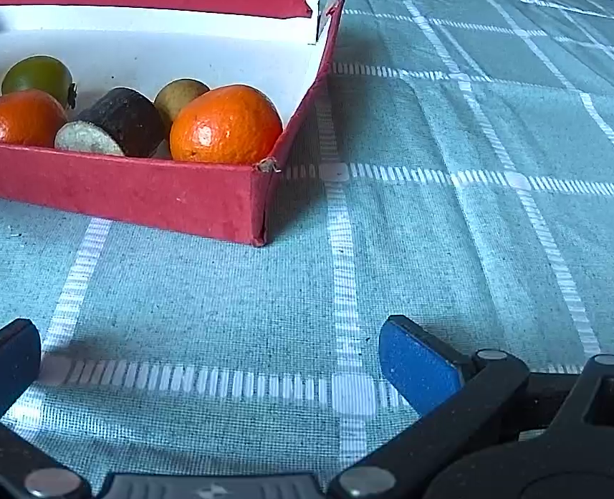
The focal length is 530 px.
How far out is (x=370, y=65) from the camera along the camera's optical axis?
315mm

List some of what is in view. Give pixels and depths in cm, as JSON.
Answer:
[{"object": "checked tablecloth", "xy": [432, 221], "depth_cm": 21.3}, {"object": "red tray", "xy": [74, 178], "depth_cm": 18.0}]

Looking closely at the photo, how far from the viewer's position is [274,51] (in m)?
0.310

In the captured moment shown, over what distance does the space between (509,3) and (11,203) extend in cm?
46.9

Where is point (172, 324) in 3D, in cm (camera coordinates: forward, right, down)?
(16.6, -4.2, 2.4)

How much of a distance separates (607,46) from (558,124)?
0.208 metres

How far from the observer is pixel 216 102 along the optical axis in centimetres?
19.4

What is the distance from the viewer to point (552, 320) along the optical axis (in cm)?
17.8

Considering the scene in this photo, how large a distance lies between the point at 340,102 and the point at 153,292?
154mm

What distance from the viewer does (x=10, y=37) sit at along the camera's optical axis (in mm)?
317

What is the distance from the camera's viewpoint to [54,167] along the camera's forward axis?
0.580ft

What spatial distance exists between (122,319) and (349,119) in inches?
6.18

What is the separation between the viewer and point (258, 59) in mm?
302

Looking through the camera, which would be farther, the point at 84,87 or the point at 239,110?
the point at 84,87

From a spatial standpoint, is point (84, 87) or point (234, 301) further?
point (84, 87)

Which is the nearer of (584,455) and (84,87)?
(584,455)

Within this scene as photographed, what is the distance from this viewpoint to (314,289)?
181mm

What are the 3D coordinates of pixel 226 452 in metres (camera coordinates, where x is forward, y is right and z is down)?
(0.136, -0.020, 0.055)
